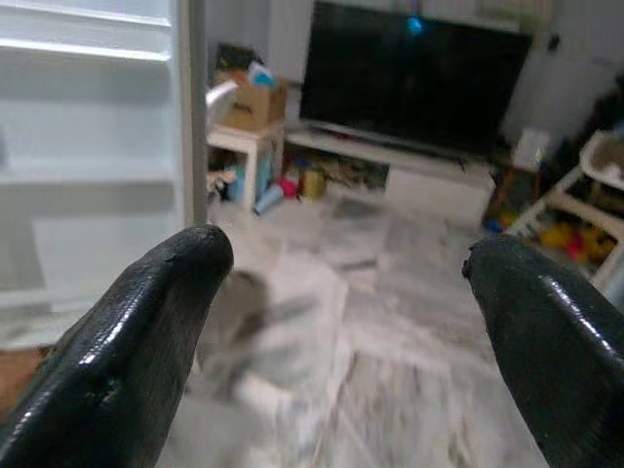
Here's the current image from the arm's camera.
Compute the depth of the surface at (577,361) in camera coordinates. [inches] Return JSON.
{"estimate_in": 2.5}
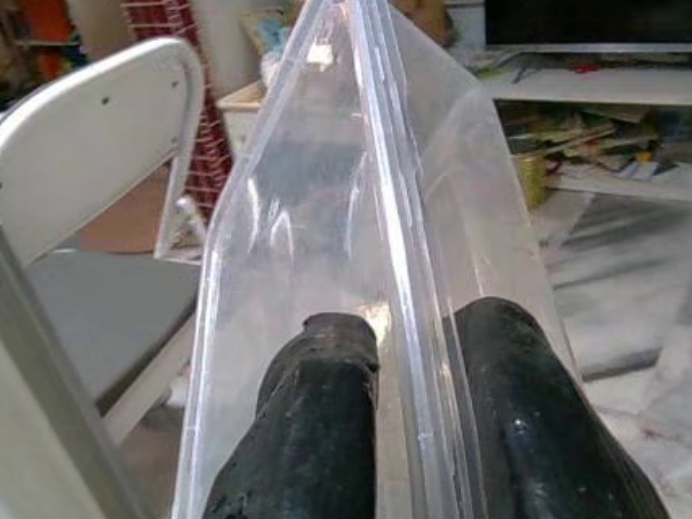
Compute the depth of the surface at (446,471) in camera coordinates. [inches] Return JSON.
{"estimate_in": 3.0}
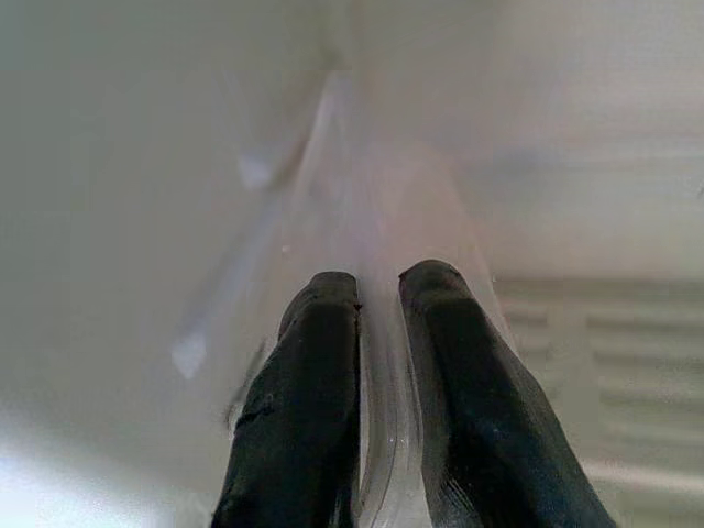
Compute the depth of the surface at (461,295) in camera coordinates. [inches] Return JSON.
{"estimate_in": 3.3}
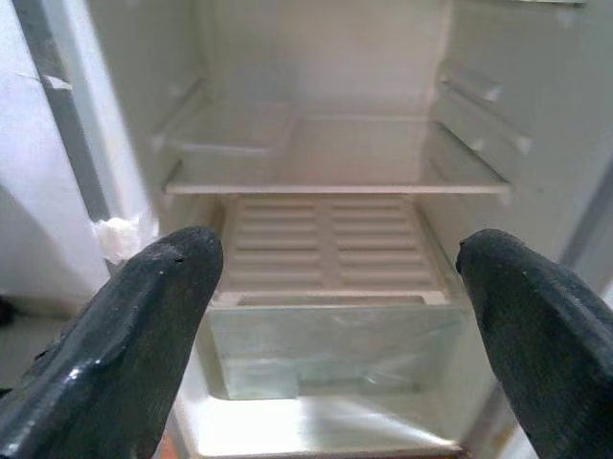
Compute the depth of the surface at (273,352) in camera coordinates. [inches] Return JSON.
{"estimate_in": 22.1}
